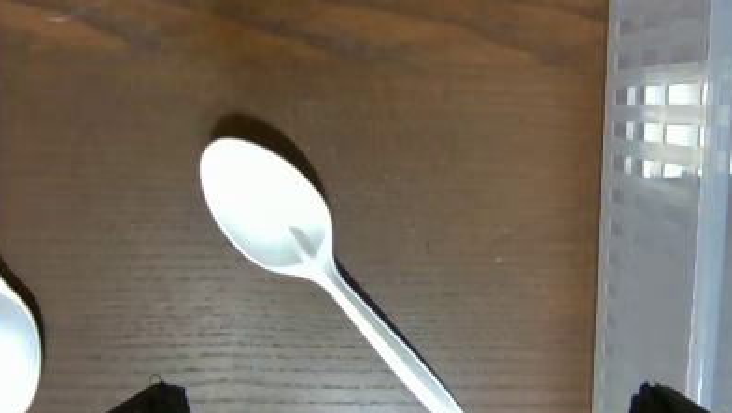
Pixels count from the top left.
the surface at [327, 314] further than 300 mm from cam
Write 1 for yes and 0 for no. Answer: 0
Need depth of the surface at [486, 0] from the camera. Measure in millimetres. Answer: 241 mm
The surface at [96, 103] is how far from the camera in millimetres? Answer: 231 mm
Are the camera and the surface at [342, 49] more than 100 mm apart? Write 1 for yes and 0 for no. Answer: 1
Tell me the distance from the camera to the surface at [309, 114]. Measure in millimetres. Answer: 240 mm
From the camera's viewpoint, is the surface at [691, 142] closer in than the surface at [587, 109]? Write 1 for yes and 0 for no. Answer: 1
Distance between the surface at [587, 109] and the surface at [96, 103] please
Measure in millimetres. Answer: 196 mm
